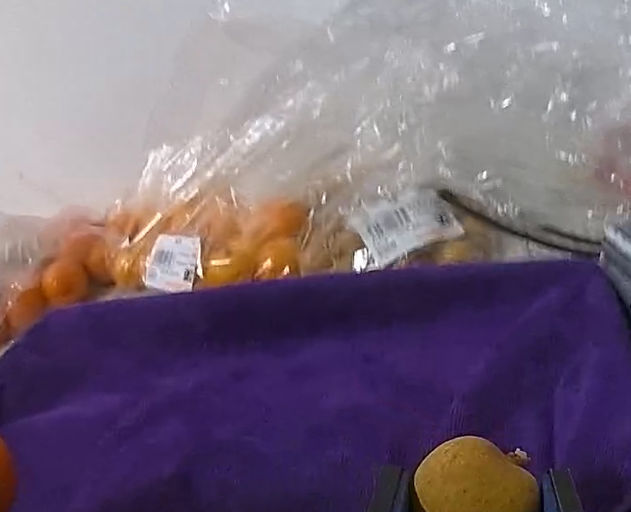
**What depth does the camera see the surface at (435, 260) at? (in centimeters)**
About 28.4 cm.

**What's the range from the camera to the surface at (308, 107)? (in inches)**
14.9 in from the camera.

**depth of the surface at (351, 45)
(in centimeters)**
Its depth is about 36.4 cm.

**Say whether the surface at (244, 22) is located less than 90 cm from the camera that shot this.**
yep

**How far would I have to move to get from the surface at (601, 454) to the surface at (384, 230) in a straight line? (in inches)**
It's about 7.2 in.

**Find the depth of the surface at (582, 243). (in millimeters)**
Roughly 249 mm.

